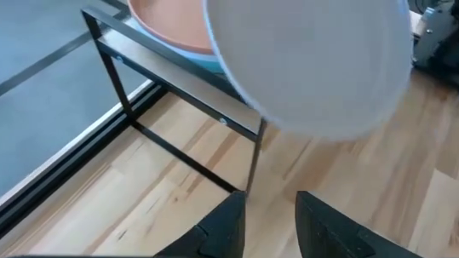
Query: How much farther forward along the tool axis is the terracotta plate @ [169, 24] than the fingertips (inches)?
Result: approximately 9.2 in
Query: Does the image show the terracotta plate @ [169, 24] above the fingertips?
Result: yes
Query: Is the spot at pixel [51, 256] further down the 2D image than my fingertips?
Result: yes
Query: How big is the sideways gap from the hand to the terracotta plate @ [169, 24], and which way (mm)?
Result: left: 97 mm
